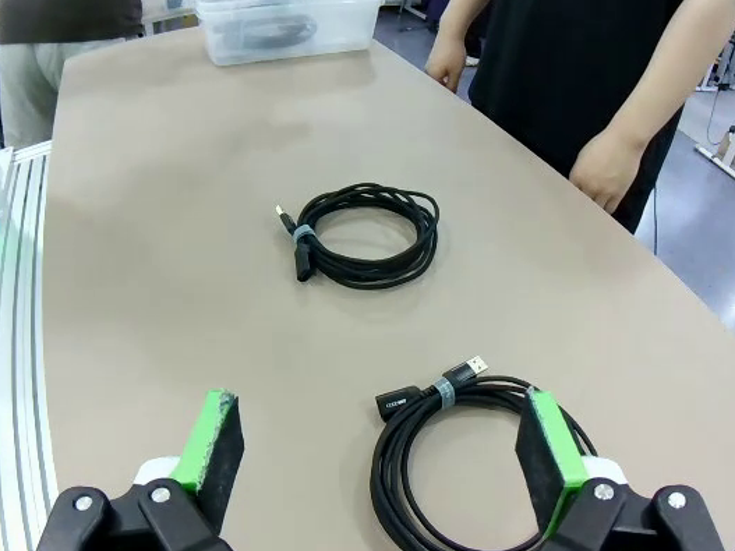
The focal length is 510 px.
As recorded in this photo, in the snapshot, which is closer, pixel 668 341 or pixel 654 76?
pixel 668 341

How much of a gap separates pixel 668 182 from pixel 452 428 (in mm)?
2569

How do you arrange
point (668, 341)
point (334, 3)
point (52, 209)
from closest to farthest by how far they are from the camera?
1. point (668, 341)
2. point (52, 209)
3. point (334, 3)

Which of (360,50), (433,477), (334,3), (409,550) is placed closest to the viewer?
(409,550)

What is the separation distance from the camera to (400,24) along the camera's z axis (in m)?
3.769

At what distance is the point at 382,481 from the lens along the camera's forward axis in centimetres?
29.9

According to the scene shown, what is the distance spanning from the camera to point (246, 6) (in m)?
0.703

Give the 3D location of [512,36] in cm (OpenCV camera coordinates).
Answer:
(22.6, -37.2, 70.6)

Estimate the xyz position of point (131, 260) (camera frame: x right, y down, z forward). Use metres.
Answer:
(-0.225, -0.015, 0.447)

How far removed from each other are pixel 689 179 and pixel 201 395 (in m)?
2.841

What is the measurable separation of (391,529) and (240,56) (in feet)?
2.477

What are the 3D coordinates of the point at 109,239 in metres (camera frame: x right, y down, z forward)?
(-0.262, -0.037, 0.467)

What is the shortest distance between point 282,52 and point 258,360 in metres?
0.620

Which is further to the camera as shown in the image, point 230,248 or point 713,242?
point 713,242

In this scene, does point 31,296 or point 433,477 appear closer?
point 433,477

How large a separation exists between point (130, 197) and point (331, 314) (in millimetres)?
282

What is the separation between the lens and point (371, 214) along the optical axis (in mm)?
513

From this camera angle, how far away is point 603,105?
0.635 metres

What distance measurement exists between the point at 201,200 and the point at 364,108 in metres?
0.293

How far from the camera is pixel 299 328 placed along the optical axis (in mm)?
403

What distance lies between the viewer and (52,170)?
0.557 metres

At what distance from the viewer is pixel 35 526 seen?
0.380m

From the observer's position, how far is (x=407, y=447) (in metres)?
0.321
